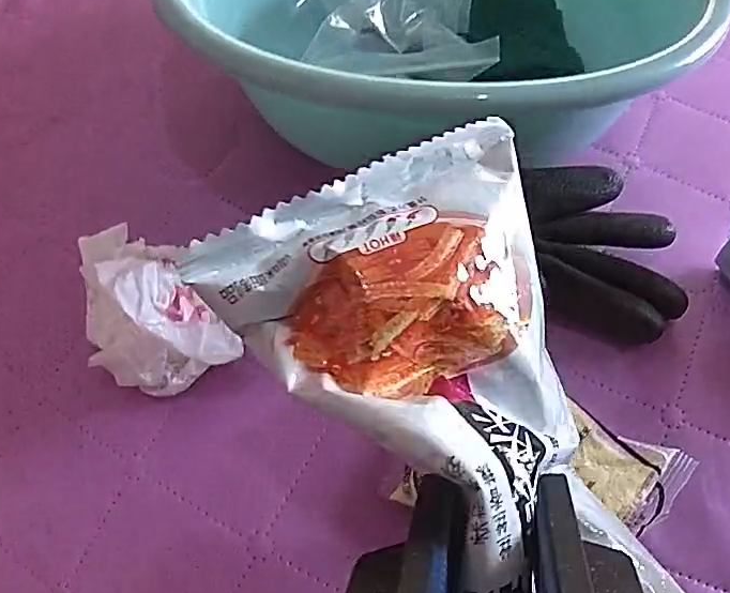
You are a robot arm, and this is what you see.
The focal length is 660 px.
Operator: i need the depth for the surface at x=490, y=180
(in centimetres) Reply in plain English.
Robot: Its depth is about 13.0 cm.
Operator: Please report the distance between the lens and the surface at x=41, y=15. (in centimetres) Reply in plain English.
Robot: 39.8 cm.
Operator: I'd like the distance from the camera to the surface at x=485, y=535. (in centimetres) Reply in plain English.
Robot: 9.9 cm or so.
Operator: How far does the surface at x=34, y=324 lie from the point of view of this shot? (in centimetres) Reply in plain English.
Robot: I'd estimate 27.3 cm.
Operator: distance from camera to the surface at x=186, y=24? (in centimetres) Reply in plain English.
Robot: Maybe 23.0 cm.
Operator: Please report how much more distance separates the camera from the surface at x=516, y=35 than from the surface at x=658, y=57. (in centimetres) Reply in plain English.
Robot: 12.9 cm, approximately.
